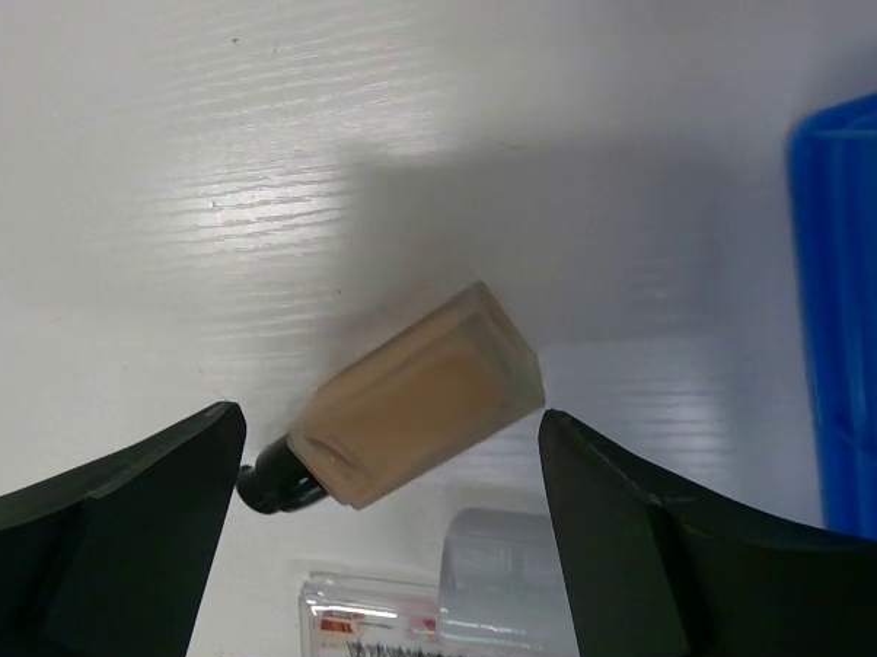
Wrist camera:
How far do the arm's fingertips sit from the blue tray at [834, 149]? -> ~0.124 meters
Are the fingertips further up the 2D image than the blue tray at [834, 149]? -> no
